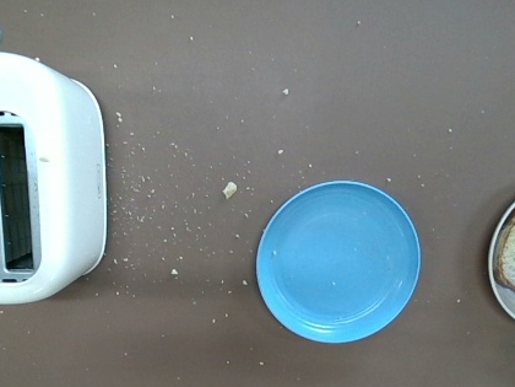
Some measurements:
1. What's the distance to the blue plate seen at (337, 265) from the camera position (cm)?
Around 59.0 cm.
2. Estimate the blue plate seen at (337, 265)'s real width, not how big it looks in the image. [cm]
About 19.8 cm.
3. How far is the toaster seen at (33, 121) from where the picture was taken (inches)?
The camera is 15.9 in from the toaster seen at (33, 121).
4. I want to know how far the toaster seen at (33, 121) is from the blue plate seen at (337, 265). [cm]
About 37.9 cm apart.
